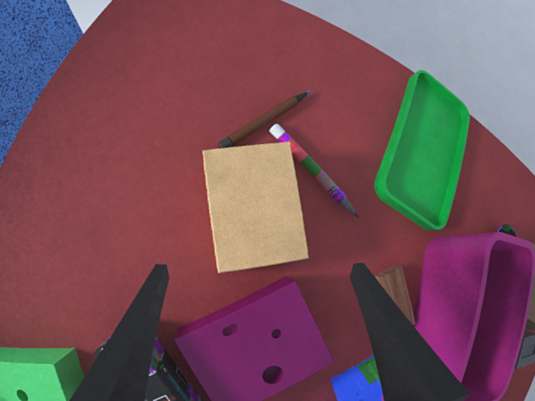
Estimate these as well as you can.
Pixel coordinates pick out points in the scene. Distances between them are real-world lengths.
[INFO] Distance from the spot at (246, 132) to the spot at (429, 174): 206 millimeters
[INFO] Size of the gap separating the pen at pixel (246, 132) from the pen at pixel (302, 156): 5 millimeters
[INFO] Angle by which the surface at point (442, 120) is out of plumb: 90°
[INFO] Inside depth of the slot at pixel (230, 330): 3 millimeters
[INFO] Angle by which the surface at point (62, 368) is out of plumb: 0°
